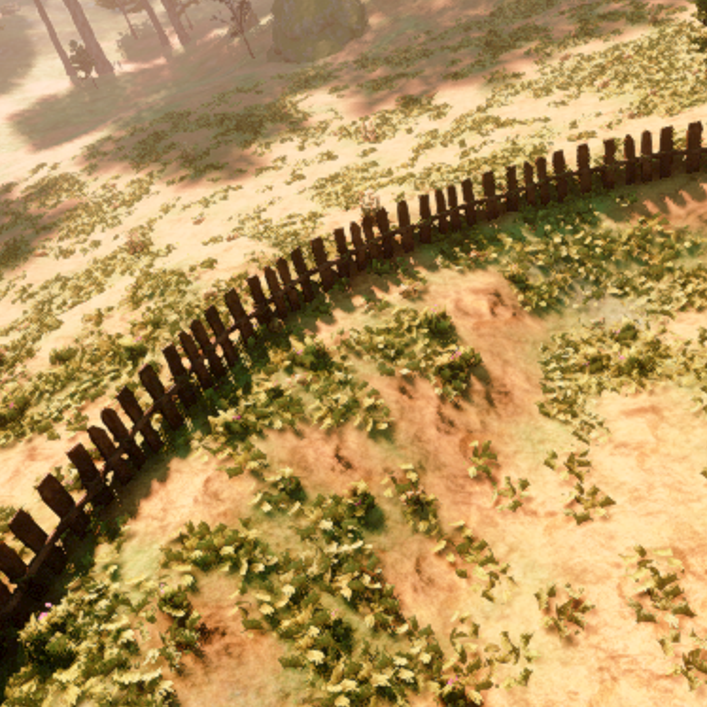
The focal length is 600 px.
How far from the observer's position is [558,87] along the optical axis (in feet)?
72.8

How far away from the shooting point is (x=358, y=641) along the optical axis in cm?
850

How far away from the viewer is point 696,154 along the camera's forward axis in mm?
14388

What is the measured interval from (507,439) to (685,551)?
11.3 feet

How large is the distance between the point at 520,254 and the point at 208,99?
28009mm

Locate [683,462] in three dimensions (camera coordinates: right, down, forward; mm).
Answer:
(5563, 1831, 10086)

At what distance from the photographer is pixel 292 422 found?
1089 centimetres

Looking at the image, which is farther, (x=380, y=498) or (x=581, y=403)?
(x=581, y=403)

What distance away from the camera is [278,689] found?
7532mm

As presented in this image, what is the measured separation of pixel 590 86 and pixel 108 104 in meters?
37.3

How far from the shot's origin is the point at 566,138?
18.5 metres

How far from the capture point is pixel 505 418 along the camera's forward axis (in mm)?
11698

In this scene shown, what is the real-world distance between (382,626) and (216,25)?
5896 centimetres

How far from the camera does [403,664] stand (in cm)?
835

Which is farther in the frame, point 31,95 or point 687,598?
point 31,95

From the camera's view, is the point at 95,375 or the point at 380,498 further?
the point at 95,375

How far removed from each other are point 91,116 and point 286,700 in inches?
1800

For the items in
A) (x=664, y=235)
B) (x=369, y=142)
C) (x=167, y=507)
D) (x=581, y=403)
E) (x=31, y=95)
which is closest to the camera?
(x=167, y=507)

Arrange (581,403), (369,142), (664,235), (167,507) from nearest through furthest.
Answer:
(167,507)
(581,403)
(664,235)
(369,142)

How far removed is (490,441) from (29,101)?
170 feet

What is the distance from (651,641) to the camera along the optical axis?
8130 millimetres

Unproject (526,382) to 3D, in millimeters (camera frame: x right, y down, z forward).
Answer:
(3556, 601, 12333)

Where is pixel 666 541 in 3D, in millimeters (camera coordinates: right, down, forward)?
(4771, 2865, 9128)
